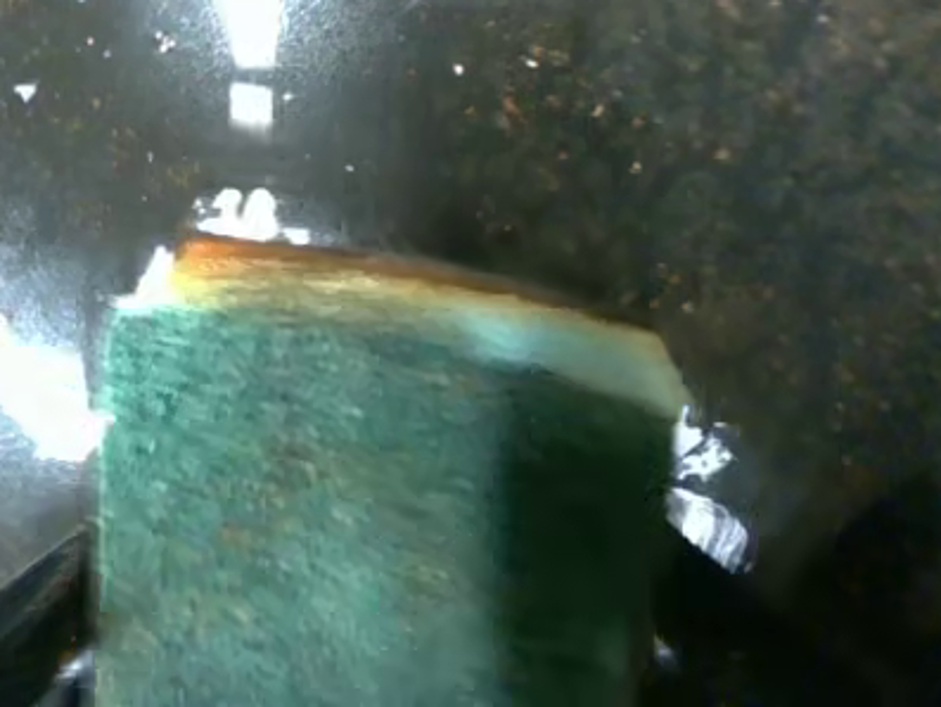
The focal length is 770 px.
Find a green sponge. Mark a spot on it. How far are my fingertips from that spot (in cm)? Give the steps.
Where the fingertips would meet: pixel (372, 554), depth ≈ 9.5 cm
Green sponge: pixel (380, 494), depth ≈ 7.3 cm
Forward = object depth − fingertip depth = 7.3 − 9.5 = -2.2 cm
Right of the fingertips ≈ 0.1 cm
Down from the fingertips ≈ -1.4 cm
Total distance = √(forward² + right² + down²) = √((-2.2)² + 0.1² + (-1.4)²) = 2.6 cm
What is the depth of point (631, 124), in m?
0.091
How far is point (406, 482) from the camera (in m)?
0.072
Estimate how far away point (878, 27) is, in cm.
8.6
